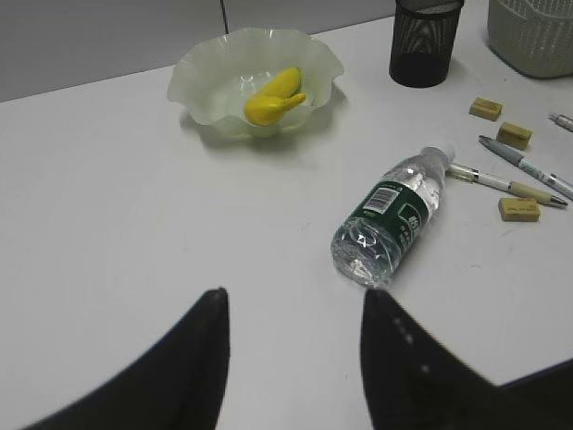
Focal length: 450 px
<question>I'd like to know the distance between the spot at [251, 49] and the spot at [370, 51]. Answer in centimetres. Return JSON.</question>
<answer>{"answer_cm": 18.1}</answer>
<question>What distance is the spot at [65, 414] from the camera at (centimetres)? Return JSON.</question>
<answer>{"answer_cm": 6.7}</answer>
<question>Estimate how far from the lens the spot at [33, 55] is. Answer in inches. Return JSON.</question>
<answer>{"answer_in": 24.5}</answer>
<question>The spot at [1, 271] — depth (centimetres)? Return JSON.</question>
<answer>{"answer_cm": 45.1}</answer>
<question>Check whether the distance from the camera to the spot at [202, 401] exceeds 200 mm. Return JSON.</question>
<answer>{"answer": false}</answer>
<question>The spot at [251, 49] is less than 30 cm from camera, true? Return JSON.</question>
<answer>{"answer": false}</answer>
